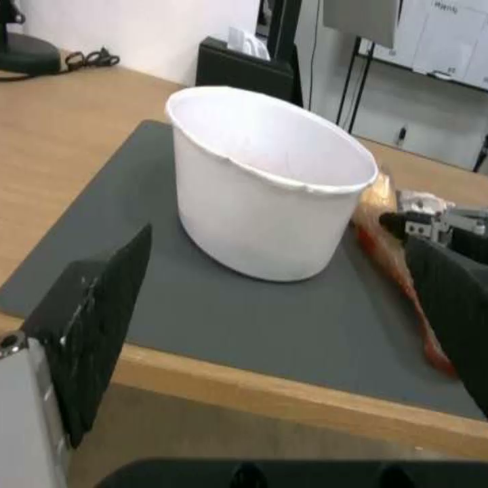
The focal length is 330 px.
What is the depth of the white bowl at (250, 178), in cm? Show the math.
True span ~ 17.8 cm
Edges: (174, 137), (344, 230)
Span in pixels = sqrt((344 - 174)**2 + (230 - 137)**2) = 194 px
Distance from the camera = focal length * true span / span in pixels = 330 * 17.8 / 194 = 30.3 cm
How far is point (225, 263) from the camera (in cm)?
32.3
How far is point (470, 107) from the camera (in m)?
2.982
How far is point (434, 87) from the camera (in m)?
2.922
